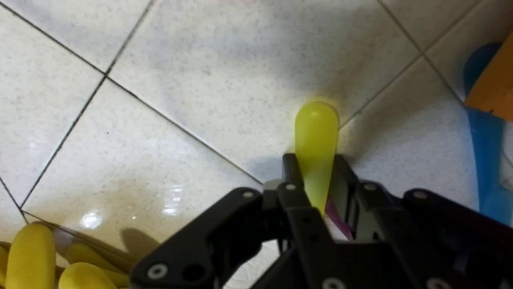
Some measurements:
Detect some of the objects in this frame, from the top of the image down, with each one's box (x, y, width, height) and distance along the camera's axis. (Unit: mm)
orange cardboard piece: [465, 33, 48, 89]; 137 mm
blue plastic object: [463, 43, 50, 183]; 180 mm
yellow banana: [5, 223, 51, 66]; 162 mm
yellow banana: [64, 242, 59, 32]; 185 mm
yellow banana: [0, 246, 8, 41]; 184 mm

